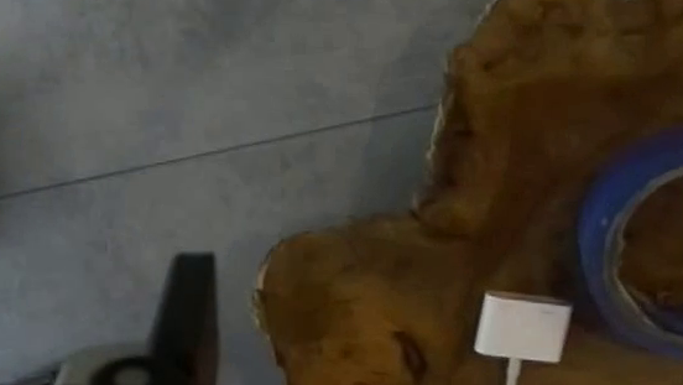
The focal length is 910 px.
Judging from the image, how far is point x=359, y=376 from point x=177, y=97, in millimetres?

144 millimeters.

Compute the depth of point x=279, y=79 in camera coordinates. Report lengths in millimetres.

381 millimeters.

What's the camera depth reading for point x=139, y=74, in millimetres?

395 millimeters.

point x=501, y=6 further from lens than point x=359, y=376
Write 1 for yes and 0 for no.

0

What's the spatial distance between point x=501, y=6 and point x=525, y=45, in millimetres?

20 millimeters.

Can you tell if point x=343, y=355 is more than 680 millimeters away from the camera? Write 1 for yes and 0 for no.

0

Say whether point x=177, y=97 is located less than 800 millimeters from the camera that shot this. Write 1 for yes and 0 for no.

1

